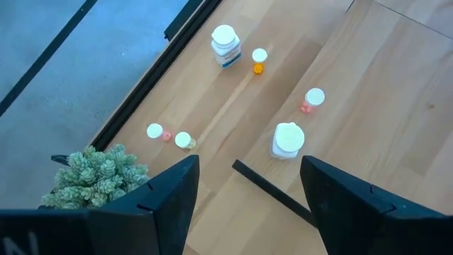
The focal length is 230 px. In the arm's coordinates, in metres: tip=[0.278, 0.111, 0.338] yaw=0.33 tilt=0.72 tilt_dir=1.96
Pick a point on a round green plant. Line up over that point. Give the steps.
Round green plant: at (95, 176)
Where the gripper would land: (244, 206)
Gap right in the picture ≈ -0.219 m
Gap up in the picture ≈ 0.035 m
Picture right, in the arm's axes = (cos(yaw), sin(yaw)) = (cos(0.33), sin(0.33)) = (0.946, 0.324)
Picture up, in the arm's axes = (-sin(yaw), cos(yaw)) = (-0.324, 0.946)
Move = gap right × picture right + gap up × picture up = -0.219 × (0.946, 0.324) + 0.035 × (-0.324, 0.946) = (-0.219, -0.038) m
Goal = tip + move = (0.278, 0.111) + (-0.219, -0.038) = (0.059, 0.073) m
Distance to move = √((-0.219)² + (-0.038)²) = 0.222 m
Lined up before moving (within 0.02 m)? 0.222 ≥ 0.02, so no
